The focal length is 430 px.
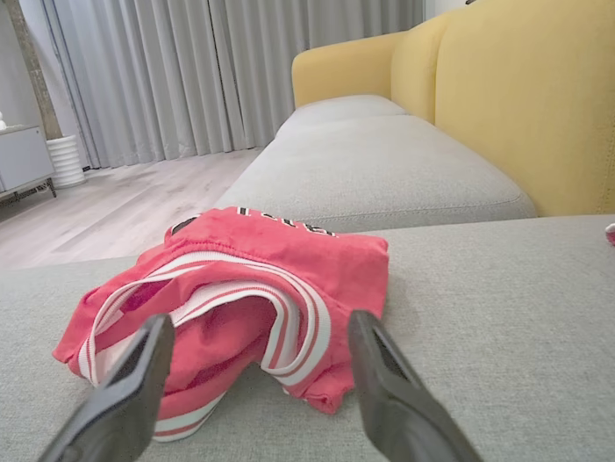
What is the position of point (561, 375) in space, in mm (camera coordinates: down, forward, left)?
(81, 247, -141)

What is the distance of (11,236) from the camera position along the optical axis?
2.16 m

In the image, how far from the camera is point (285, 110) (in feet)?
12.56

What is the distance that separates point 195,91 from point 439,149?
3248 mm

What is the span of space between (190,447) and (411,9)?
389.2cm

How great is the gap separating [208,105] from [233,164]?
871mm

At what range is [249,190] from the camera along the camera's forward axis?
86.6 centimetres

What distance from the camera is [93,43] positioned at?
146.67 inches

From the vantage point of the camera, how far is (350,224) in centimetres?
72.0

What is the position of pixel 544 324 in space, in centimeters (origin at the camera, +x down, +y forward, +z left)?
(6.2, 29.3, -15.3)

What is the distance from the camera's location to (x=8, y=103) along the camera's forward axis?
309.7cm

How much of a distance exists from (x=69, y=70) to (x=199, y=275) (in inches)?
171.51

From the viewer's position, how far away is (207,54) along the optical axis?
372.3 centimetres

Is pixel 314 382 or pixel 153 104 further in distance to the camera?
pixel 153 104

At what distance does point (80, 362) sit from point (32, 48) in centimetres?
372.1

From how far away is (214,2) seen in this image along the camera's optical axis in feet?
11.82

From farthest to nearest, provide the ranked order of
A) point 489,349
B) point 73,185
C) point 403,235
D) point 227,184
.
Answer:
1. point 73,185
2. point 227,184
3. point 403,235
4. point 489,349

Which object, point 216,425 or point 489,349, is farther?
point 489,349

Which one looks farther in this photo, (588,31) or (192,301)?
(588,31)

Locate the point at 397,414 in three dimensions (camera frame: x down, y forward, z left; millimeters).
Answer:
(35, 80, -17)

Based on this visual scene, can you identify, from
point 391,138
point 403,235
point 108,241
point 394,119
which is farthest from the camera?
point 108,241

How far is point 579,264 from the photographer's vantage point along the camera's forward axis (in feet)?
1.22

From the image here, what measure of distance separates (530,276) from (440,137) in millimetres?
872
